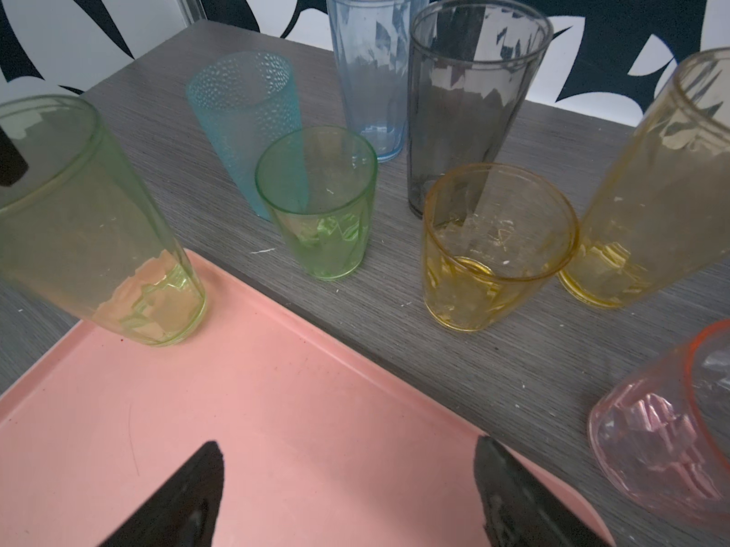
Estimate the camera's range to point [239, 437]. Report lengths in centimeters.
Answer: Around 20.3 centimeters
How far is point [175, 340] away from point [390, 405], in centimeters?
Answer: Around 16.7 centimeters
Depth check: which is nearer the camera, point [540, 199] or point [488, 513]?
Answer: Point [488, 513]
Which object has the greater depth, point [297, 468] or point [175, 340]?
Answer: Point [175, 340]
What is the depth value of point [390, 405], in centimeters?
Answer: Around 21.1 centimeters
Estimate the distance from the camera to point [258, 365]. Report lengths in centimeters.
Answer: Around 22.8 centimeters
Length of the straight line joining point [258, 365] and point [297, 468], in centimeters?
Answer: Around 7.3 centimeters
